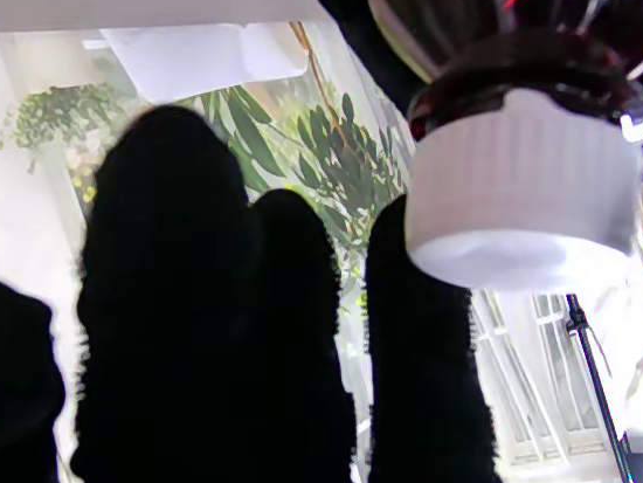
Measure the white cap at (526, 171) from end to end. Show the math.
Real size ≈ 3.1 cm
Edge pixels: (514, 290), (535, 91)
Size in pixels = √((535 − 514)² + (290 − 91)²) = 200 px
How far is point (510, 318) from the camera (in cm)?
111.7
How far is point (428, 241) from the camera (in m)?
0.097
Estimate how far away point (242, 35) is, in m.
0.705
